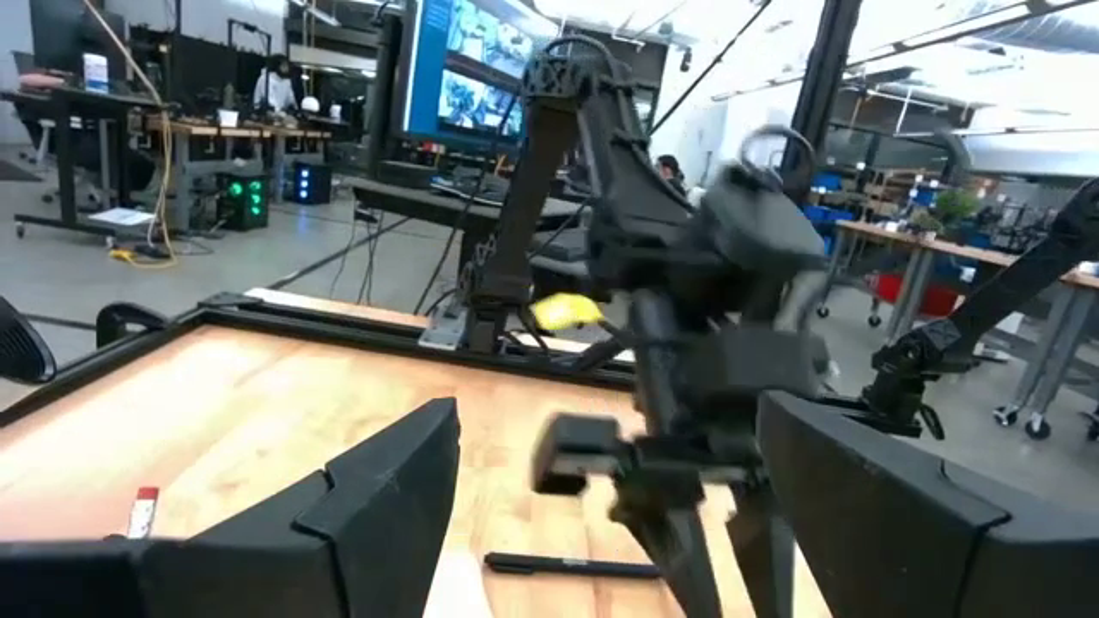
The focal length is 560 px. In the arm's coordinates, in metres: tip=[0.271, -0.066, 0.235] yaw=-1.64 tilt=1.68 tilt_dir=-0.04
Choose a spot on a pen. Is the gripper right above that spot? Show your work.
Pen: pixel (505, 563)
Where the gripper would land: below the picture
Gap right in the picture: about -0.002 m
Gap up in the picture: about 0.246 m
Picture right, in the arm's axes = (cos(yaw), sin(yaw)) = (cos(-1.64), sin(-1.64)) = (-0.069, -0.998)
Picture up, in the arm's axes = (-sin(yaw), cos(yaw)) = (0.998, -0.069)
Move = gap right * picture right + gap up * picture up = -0.002 * (-0.069, -0.998) + 0.246 * (0.998, -0.069) = (0.246, -0.015) m
New position = tip + move = (0.271, -0.066) + (0.246, -0.015) = (0.517, -0.081) m
Distance to move = sqrt(0.246^2 + (-0.015)^2) = 0.246 m
Lined up (within 0.02 m)? 0.246 >= 0.02, so no
